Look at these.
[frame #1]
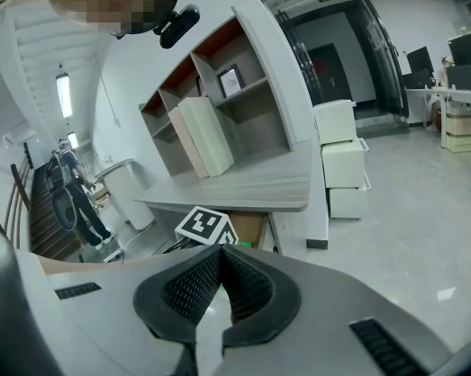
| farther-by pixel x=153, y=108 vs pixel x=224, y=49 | 34.6 centimeters. |
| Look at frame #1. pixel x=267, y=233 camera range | 31.8 centimeters. |
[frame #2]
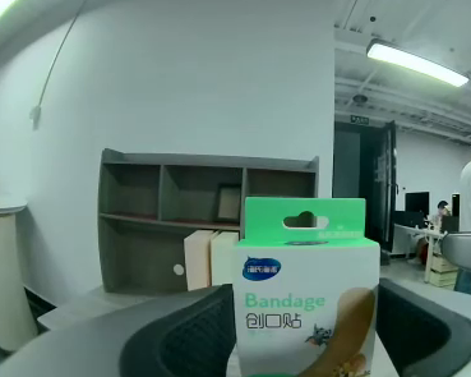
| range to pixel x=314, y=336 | 6.9 centimeters. |
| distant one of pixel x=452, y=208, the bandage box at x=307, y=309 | Pixel x=452, y=208. |
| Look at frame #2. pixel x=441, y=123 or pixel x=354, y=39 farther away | Pixel x=441, y=123. |
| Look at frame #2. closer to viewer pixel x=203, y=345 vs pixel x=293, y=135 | Pixel x=203, y=345. |
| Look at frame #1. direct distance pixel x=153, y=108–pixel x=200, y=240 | 104.5 centimeters. |
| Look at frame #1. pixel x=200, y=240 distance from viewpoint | 18.8 centimeters. |
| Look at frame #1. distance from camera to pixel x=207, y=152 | 50.7 centimeters. |
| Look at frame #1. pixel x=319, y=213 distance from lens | 68.4 centimeters. |
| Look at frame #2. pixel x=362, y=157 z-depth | 357.1 centimeters. |
